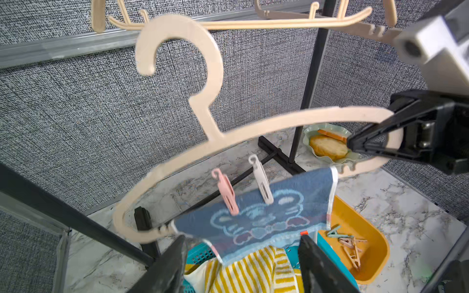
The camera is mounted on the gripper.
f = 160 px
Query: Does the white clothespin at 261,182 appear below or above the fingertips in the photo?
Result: Above
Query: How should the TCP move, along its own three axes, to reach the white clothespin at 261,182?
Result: 30mm to the right; 50mm down; 116mm forward
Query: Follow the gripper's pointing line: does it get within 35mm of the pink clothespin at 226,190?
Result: Nope
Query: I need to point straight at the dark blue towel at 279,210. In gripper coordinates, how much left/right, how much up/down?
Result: 61mm to the right; 104mm down
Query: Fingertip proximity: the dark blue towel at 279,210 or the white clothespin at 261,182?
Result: The white clothespin
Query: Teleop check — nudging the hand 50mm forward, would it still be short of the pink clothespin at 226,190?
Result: Yep
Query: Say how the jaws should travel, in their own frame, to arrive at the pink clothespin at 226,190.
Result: 18mm to the left; 59mm down; 112mm forward
